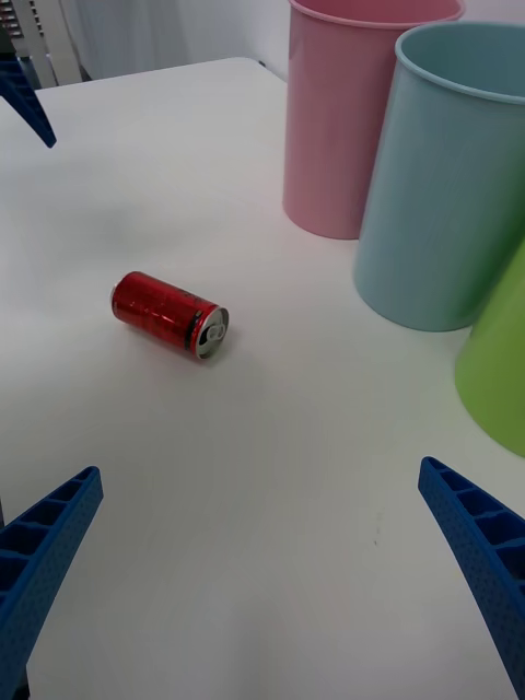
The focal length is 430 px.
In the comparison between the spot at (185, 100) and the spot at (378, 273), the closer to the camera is the spot at (378, 273).
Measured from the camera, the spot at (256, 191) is 589 mm away.
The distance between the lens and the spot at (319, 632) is 270 mm.
